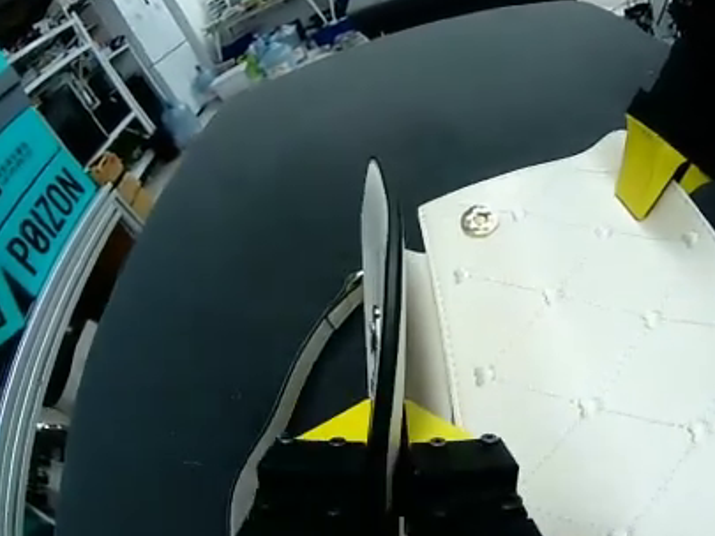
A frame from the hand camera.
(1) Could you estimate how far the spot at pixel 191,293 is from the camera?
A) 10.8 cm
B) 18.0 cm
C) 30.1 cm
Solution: C
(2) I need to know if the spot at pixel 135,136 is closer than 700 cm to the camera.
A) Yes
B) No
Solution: A
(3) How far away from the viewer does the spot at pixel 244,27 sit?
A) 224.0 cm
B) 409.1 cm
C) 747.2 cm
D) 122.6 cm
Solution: B
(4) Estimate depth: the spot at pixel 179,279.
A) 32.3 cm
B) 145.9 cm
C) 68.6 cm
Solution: A
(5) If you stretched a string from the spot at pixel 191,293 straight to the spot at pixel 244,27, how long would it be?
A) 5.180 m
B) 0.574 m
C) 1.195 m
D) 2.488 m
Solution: A
